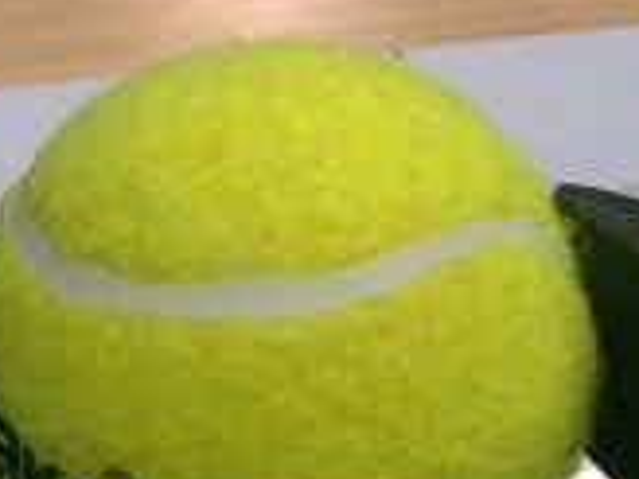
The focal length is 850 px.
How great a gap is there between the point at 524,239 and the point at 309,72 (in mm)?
28

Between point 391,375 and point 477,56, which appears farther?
point 477,56

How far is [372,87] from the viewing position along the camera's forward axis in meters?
0.090

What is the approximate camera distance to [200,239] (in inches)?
3.06

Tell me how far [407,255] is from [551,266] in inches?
0.74

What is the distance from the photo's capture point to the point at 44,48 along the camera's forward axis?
303mm

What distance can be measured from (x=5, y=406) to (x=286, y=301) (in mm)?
32

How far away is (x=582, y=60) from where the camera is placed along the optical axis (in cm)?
29.5

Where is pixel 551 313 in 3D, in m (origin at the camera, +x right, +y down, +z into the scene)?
(0.023, 0.008, 0.088)

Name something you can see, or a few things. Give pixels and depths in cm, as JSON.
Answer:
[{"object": "yellow-green tennis ball", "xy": [278, 356], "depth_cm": 7.5}]

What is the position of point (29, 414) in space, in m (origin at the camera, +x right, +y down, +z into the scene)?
(-0.029, 0.017, 0.081)

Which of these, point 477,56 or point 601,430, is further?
point 477,56

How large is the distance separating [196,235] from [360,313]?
0.017m

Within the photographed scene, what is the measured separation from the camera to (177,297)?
77 mm

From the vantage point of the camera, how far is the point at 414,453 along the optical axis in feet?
0.253

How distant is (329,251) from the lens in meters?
0.078

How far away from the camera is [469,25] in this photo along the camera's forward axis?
331 millimetres

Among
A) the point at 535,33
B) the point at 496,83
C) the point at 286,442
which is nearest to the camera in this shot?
the point at 286,442
